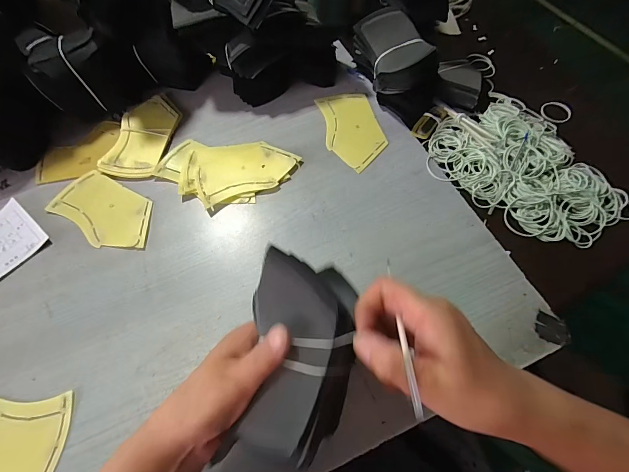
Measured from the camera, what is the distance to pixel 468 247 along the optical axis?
377 mm

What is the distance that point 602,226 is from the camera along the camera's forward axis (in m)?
0.380

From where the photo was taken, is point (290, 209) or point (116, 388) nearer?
point (116, 388)

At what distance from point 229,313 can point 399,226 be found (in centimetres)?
22.0

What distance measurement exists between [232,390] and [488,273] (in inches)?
11.55

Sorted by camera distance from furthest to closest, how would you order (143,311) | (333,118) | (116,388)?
(333,118) > (143,311) > (116,388)

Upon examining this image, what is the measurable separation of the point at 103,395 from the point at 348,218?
1.036 feet

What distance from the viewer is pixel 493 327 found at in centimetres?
33.4

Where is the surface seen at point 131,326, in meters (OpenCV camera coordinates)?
(-0.196, 0.097, 0.351)

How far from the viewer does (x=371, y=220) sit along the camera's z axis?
400 mm

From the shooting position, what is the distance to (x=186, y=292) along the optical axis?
0.365 metres

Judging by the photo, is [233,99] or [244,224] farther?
[233,99]

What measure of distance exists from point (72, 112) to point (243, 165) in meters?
0.269

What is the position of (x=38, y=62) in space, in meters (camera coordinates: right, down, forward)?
(-0.340, -0.214, 0.403)

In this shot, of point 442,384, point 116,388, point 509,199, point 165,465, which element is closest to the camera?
point 442,384

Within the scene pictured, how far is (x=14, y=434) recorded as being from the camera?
30.4 centimetres

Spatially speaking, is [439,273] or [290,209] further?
[290,209]

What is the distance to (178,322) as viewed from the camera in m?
0.349

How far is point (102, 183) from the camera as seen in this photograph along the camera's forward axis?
43.2 cm

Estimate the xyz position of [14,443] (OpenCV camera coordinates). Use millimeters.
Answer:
(-277, 191, 301)

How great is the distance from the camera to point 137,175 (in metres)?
0.437

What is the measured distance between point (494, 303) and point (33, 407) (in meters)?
0.473

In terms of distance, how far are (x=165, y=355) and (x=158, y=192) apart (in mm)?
210
